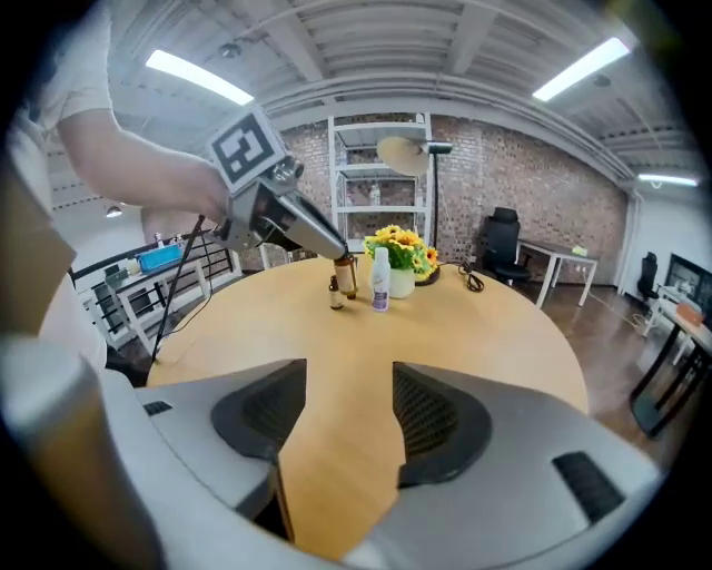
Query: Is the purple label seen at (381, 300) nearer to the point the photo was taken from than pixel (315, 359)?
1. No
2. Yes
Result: 1
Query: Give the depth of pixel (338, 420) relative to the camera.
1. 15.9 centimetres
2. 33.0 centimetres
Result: 1
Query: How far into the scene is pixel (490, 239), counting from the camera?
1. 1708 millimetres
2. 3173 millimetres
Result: 1
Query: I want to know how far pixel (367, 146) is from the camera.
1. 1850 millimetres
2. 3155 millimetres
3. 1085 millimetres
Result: 1
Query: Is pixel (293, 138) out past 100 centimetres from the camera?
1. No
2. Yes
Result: 2
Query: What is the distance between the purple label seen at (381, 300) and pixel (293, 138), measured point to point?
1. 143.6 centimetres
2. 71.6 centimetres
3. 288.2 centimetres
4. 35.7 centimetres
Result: 3
